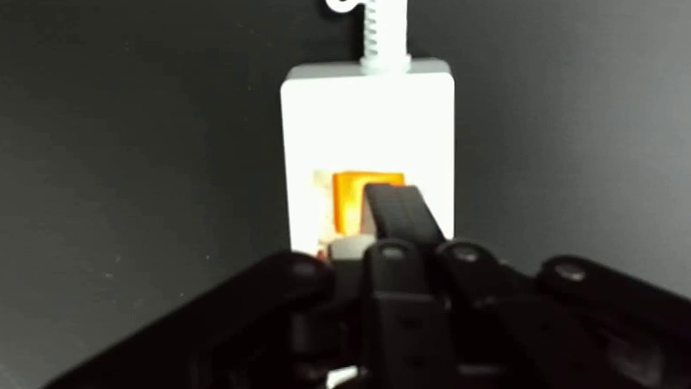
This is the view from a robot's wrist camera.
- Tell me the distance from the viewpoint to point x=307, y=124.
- 191 millimeters.
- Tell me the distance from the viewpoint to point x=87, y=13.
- 218 millimeters.
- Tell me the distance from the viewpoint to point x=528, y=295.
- 112 millimeters.
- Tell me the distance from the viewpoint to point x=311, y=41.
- 217 millimeters.
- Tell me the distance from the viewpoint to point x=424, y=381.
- 86 millimeters.
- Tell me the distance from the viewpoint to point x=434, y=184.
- 196 millimeters.
